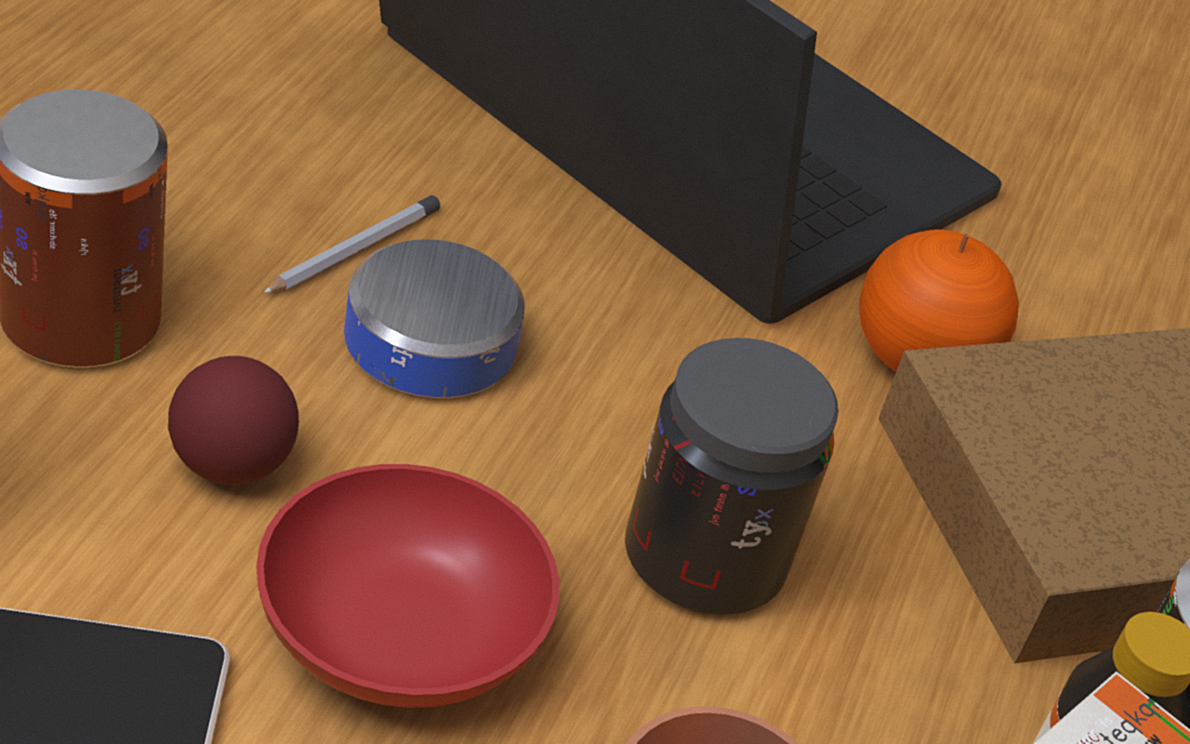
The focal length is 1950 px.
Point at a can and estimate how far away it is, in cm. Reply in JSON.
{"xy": [81, 227], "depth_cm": 84.3}
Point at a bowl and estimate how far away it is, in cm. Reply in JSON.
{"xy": [406, 584], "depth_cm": 83.8}
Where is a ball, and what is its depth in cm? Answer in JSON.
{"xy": [233, 420], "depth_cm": 82.9}
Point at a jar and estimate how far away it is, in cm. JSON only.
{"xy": [731, 475], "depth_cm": 80.2}
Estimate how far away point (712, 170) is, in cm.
97.0
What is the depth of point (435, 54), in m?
1.118
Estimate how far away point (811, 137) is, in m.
1.131
